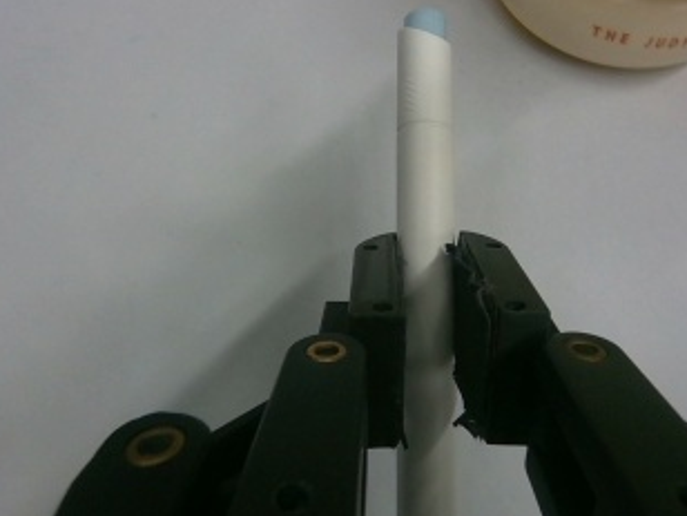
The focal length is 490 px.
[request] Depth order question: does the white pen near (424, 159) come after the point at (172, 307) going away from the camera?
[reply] no
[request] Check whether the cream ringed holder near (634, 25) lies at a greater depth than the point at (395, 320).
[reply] yes
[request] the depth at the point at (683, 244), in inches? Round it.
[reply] about 6 inches
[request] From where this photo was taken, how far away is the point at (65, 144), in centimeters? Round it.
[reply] about 17 centimeters
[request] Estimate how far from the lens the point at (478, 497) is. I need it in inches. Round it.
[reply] about 5 inches
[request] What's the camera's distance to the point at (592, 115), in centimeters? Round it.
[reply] about 16 centimeters
